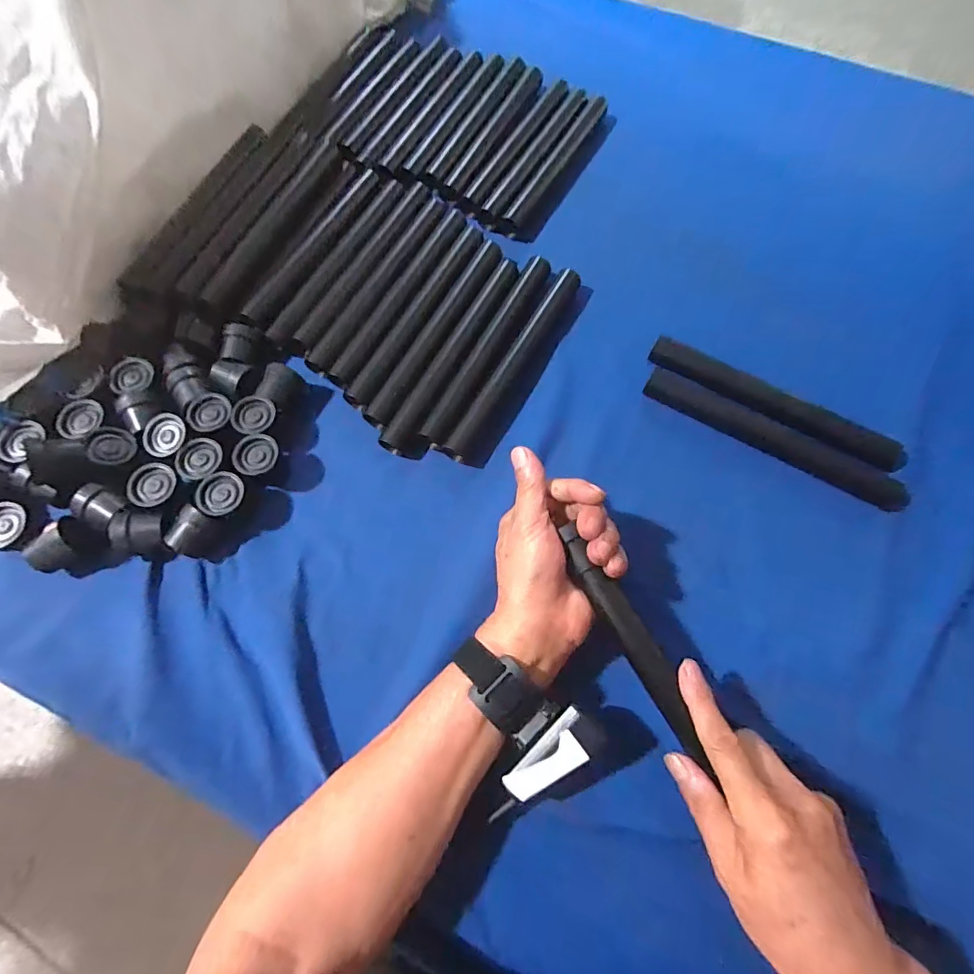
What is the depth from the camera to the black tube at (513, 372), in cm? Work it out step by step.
Opposite edges: (577, 274), (454, 459)
True size across the line of sight ≈ 20.6 cm
Size in the image = √((577 - 454)² + (459 - 274)²) = 222 px
Focal length ≈ 480 px
Depth = focal length · true size / size in the image = 480 · 20.6 / 222 = 44.5 cm
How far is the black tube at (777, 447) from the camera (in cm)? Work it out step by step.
Opposite edges: (648, 377), (908, 504)
True size across the line of sight ≈ 25.1 cm
Size in the image = √((908 - 648)² + (504 - 377)²) = 289 px
Depth = focal length · true size / size in the image = 480 · 25.1 / 289 = 41.7 cm
